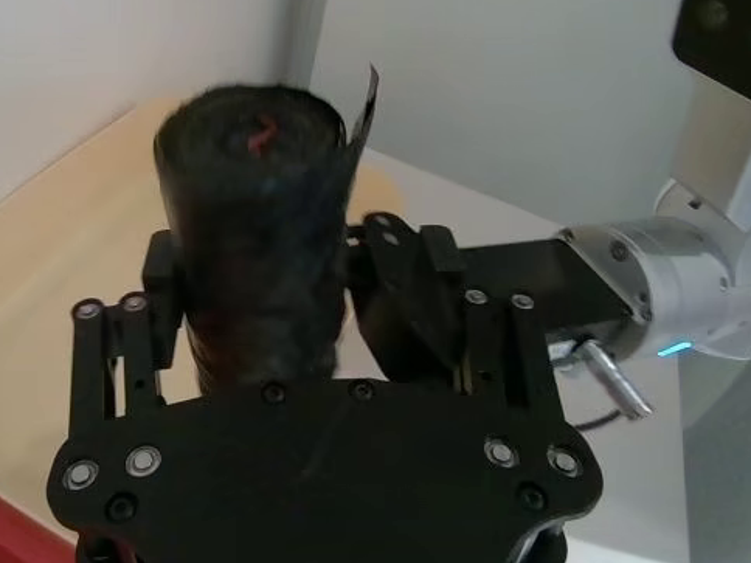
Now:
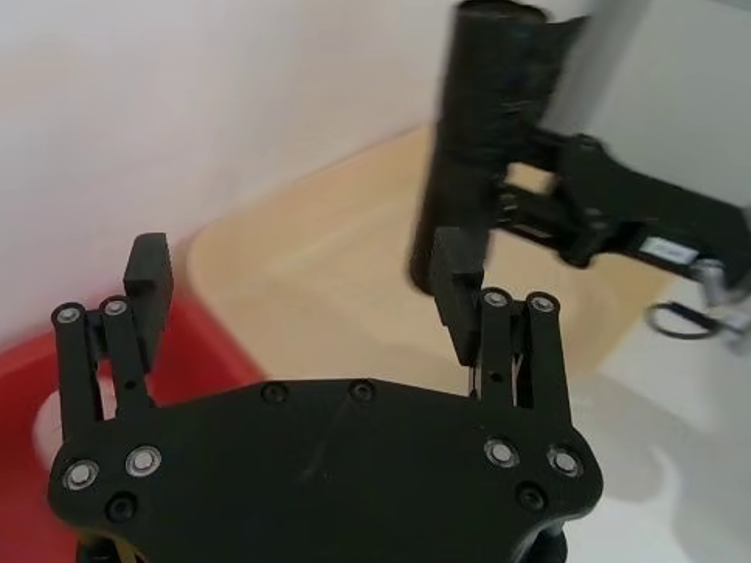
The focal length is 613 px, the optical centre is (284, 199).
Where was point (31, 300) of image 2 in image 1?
out of view
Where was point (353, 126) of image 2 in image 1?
[38, 130]
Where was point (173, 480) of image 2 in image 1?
on the gripper
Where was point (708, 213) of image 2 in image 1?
moved
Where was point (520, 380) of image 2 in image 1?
on the gripper
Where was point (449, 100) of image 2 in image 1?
moved
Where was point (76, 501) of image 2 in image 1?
on the gripper
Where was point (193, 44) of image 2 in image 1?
out of view
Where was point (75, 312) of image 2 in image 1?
on the gripper
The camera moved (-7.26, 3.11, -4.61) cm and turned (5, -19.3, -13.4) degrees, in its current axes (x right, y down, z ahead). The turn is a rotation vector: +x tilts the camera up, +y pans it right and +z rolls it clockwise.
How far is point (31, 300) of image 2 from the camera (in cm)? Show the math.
Same point in image 1: out of view, so can't triangulate
Estimated depth ≈ 36.2 cm
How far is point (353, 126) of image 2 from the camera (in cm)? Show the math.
Same point in image 1: (38, 130)
Lens distortion: small
Without the rotation = (38, 130) rotated by (-5, 19.3, 13.4) degrees = (270, 159)
Disparity in x = 270 - 353 = -83 px
Pixels from centre = 270 - 284 = -14 px
Depth = (focal length * move right - pixels from centre * move ahead) / disparity = (613 * (-7.26) - (-14) * (-4.61)) / (-83) = (-4450.38 - 64.54) / (-83) = -4514.92 / (-83) = 54.4 cm
